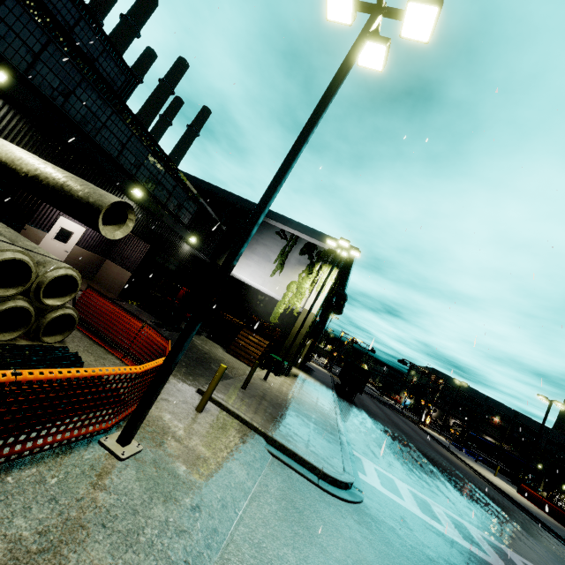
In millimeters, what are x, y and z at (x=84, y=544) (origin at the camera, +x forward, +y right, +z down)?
(2990, -2098, 2771)

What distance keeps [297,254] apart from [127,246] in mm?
11868

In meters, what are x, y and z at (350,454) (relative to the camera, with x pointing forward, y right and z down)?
(11.29, 2.70, 6.86)

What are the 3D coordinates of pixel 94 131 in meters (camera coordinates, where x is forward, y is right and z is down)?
(11.05, -7.38, -5.92)

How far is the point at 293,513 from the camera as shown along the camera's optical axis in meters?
5.68

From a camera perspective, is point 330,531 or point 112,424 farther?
point 330,531

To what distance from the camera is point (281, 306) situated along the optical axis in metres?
21.5

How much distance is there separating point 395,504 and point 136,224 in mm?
16169

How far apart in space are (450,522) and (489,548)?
1.26m

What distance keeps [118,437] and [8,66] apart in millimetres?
10782

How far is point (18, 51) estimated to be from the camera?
8.27m

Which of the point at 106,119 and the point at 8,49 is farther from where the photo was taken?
the point at 106,119

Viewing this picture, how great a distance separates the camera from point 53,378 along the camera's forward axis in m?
3.27

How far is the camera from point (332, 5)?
250 inches

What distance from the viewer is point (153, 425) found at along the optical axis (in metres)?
5.79

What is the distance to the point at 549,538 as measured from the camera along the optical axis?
54.2 feet

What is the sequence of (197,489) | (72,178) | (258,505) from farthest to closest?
1. (72,178)
2. (258,505)
3. (197,489)

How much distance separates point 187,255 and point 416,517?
713 inches

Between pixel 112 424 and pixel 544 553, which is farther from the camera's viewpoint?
pixel 544 553

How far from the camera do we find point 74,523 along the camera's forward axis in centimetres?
314

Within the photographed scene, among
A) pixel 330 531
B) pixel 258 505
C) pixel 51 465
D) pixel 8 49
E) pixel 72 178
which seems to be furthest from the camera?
pixel 8 49

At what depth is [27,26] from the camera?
8.22 metres

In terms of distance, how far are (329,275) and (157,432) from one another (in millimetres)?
15052
